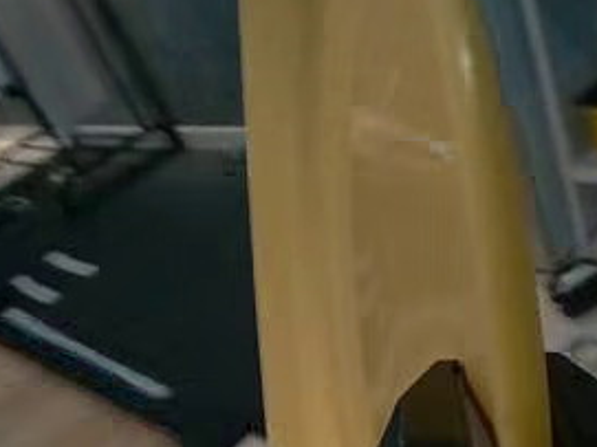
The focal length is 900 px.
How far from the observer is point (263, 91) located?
19.7cm

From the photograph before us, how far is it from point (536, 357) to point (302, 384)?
0.434 feet

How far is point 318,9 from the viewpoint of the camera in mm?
165

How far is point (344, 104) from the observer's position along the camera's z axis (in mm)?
161

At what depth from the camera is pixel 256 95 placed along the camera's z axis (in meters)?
0.199

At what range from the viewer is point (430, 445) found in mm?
80

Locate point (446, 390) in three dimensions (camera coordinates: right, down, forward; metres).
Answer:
(0.015, 0.017, 0.091)

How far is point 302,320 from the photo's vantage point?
0.654 ft

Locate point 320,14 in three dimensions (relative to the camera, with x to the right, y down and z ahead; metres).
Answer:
(0.004, -0.038, 0.164)

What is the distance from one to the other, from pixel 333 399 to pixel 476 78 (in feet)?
0.415

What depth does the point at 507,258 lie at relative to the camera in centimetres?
7.3

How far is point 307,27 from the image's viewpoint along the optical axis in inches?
6.75

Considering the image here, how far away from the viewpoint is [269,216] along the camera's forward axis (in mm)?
209

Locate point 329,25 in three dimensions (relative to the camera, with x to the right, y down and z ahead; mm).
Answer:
(6, -35, 161)
